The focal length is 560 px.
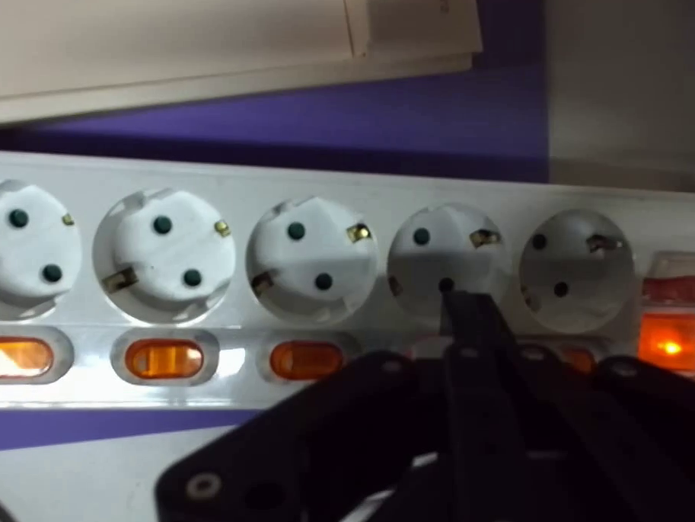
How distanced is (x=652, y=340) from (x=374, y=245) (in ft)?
0.334

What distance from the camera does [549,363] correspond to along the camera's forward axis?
0.123 meters

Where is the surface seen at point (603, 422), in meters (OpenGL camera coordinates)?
(0.044, -0.028, -0.094)

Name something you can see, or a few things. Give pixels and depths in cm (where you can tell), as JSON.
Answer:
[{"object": "square main switch", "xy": [671, 344], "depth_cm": 18.6}, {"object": "small switch", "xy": [579, 360]}]

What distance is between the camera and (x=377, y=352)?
0.401 ft

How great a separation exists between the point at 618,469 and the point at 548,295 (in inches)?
4.59

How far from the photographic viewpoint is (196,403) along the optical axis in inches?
6.74

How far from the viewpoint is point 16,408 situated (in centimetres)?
16.7

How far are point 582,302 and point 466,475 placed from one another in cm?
12.9

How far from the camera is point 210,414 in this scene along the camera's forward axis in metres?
0.206

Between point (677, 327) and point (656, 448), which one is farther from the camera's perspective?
point (677, 327)

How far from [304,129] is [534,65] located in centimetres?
9.0

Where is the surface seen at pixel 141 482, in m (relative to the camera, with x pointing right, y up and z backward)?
(-0.076, -0.082, -0.208)

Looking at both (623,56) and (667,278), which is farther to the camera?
(623,56)

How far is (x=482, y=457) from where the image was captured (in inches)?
3.33

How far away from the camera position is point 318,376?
0.172 meters

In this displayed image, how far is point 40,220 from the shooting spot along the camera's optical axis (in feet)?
0.569

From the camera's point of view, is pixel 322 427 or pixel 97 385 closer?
pixel 322 427
